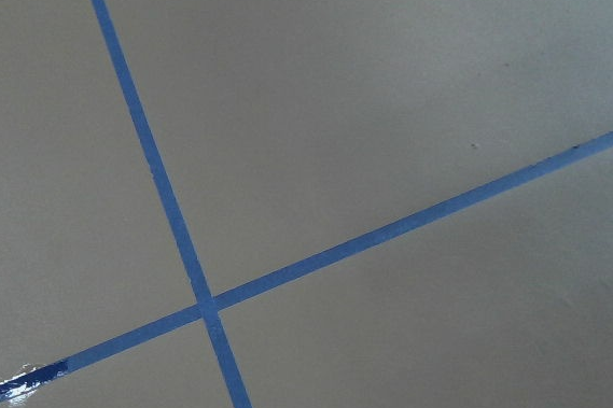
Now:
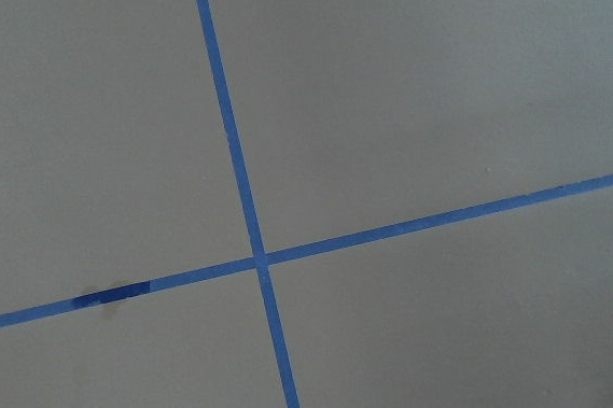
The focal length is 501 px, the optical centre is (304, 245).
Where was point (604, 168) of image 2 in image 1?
out of view
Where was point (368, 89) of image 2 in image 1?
[312, 86]
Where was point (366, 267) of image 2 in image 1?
[346, 291]
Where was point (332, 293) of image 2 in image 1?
[306, 333]
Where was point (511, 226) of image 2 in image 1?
[524, 206]
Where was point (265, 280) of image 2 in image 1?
[216, 330]
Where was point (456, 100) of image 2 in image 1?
[418, 77]
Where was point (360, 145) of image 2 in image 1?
[313, 147]
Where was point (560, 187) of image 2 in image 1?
[575, 148]
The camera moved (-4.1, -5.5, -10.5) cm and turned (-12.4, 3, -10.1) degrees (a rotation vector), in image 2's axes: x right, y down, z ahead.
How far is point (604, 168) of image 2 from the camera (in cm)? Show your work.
Match in image 1: out of view, so can't triangulate
Estimated depth ~ 43.3 cm
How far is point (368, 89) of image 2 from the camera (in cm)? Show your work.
Match in image 1: (312, 86)
Lens distortion: small
Corrected for the turn = (312, 86) rotated by (12.4, -3, 10.1) degrees = (326, -42)
Shift in y = -42 - 89 = -131 px
Pixels from centre = -42 - 245 = -287 px
Depth = (focal length * move down - pixels from centre * move ahead) / shift = (501 * (-5.5) - (-287) * (-10.5)) / (-131) = (-2755.5 - 3013.5) / (-131) = -5769 / (-131) = 44.0 cm
